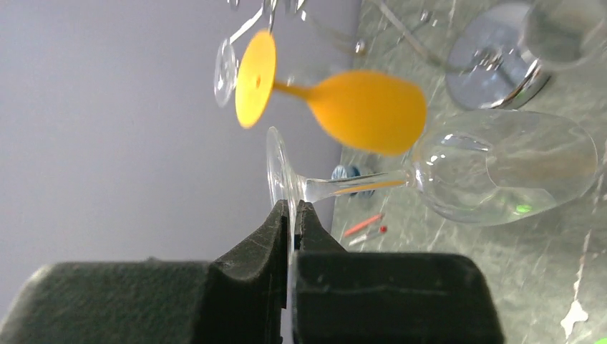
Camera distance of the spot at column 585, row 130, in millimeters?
Roughly 324 millimeters.

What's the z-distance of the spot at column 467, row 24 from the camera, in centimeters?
46 centimeters from the camera.

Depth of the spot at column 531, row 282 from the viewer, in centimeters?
The camera is 36 centimeters from the spot at column 531, row 282.

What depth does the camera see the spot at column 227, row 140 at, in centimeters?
The depth is 67 centimeters.

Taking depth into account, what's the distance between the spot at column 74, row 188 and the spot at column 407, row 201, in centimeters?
approx 61 centimeters

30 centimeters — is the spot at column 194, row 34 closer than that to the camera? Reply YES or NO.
NO

